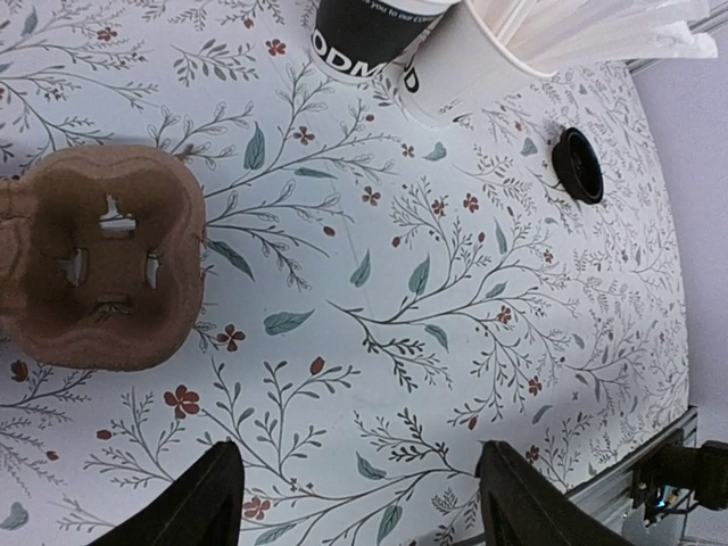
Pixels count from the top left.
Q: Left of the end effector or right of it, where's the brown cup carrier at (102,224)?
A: Left.
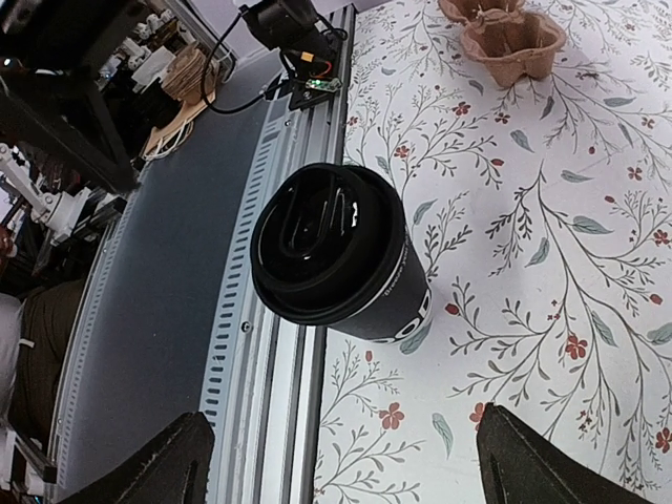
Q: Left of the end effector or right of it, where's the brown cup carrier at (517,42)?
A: Right.
